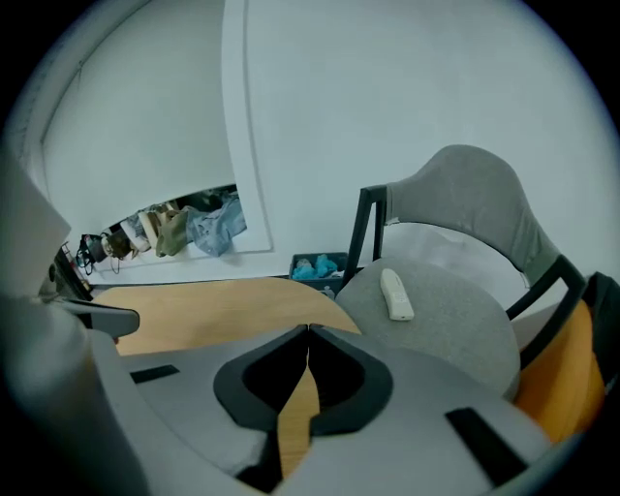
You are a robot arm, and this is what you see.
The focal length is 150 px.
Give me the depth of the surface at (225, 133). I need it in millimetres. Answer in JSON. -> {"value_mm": 588}
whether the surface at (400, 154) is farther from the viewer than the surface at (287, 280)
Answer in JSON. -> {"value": true}
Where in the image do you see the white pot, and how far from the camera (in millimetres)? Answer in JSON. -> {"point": null, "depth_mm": null}
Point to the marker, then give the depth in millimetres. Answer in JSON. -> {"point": null, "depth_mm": null}
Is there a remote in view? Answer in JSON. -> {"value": true}
